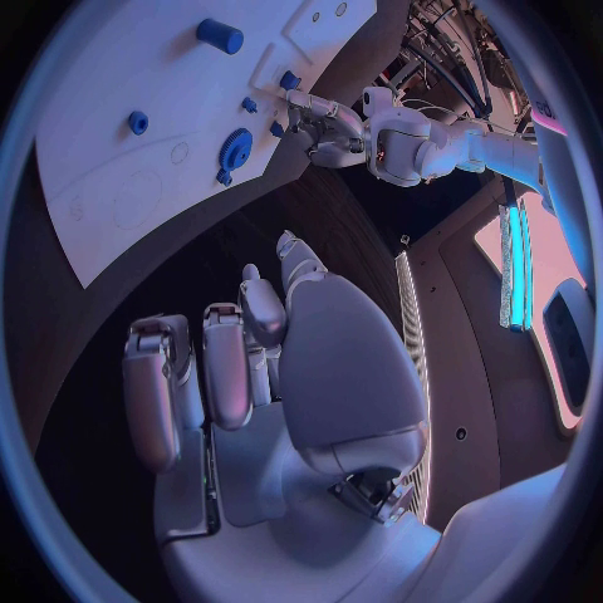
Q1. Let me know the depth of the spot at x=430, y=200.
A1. Maybe 79 inches.

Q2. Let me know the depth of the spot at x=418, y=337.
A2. Maybe 56 inches.

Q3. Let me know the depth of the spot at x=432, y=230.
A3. Maybe 84 inches.

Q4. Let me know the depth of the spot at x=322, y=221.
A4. Maybe 54 inches.

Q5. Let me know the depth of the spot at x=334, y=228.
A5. Maybe 59 inches.

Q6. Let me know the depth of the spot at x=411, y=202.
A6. Maybe 83 inches.

